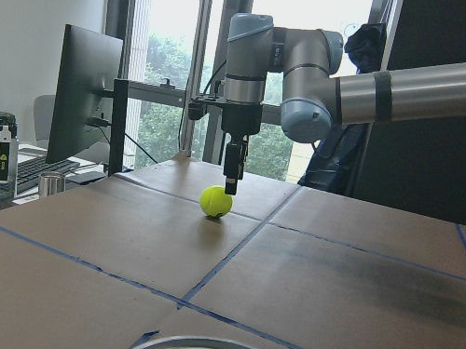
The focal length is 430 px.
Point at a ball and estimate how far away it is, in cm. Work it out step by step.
Location: (216, 202)
Opposite edges: (199, 201), (231, 201)
Apparent size = 231 − 199 = 32 px
Physical size ≈ 6.5 cm
Distance from the camera = focal length × physical size ÷ apparent size = 430 × 6.5 ÷ 32 = 87.3 cm
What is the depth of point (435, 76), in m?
0.605
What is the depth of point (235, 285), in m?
0.638
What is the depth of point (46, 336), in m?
0.467
